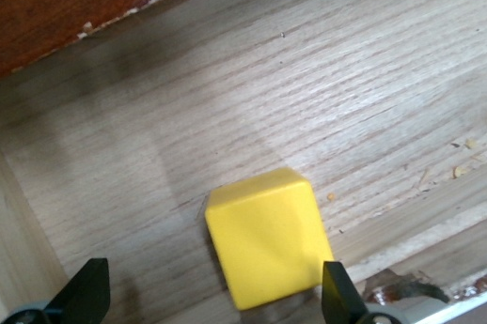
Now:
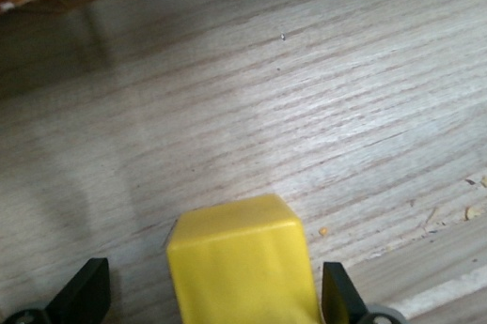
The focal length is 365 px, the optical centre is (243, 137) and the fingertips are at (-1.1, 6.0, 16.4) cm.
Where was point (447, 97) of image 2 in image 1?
[428, 73]
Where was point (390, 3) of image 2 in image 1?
out of view
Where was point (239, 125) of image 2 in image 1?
[252, 112]
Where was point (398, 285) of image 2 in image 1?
[395, 233]
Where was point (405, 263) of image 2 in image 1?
[402, 217]
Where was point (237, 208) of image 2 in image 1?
[256, 180]
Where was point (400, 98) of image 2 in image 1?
[388, 77]
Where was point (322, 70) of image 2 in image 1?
[318, 60]
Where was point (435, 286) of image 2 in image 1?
[425, 230]
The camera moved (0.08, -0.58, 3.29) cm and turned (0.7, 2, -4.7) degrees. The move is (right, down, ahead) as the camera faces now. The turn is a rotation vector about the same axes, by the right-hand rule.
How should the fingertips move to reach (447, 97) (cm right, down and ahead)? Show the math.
Same point in image 1: (428, 73)
Lens distortion: small
With the camera's turn undone = (428, 73) rotated by (-0.7, -2, 4.7) degrees = (416, 93)
Shift in x = 416 - 447 = -31 px
Pixels from centre = 416 - 243 = 173 px
Depth = (focal length * move right - pixels from centre * move ahead) / shift = (365 * 0.08 - 173 * 3.29) / (-31) = (29.2 - 569.17) / (-31) = -539.97 / (-31) = 17.4 cm
Right of the camera = (x - centre x) * depth / focal length = (447 - 243) * 17.4 / 365 = 9.7 cm
Down from the camera = (y - centre y) * depth / focal length = (97 - 137) * 17.4 / 365 = -1.9 cm
Offset = (right, down, depth) - fingertips = (9.7, -1.9, 17.4) - (-1.1, 6.0, 16.4) = (10.8, -7.9, 1.0) cm
If I closed now, would that point be between the fingertips? no
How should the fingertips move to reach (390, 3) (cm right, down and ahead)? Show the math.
Same point in image 1: out of view, so can't triangulate
Depth by eye ≈ 17.6 cm
Right of the camera ≈ 7.2 cm
Down from the camera ≈ -6.6 cm
Offset = (right, down, depth) - fingertips = (7.2, -6.6, 17.6) - (-1.1, 6.0, 16.4) = (8.3, -12.6, 1.2) cm
If I closed now, would that point be between the fingertips? no
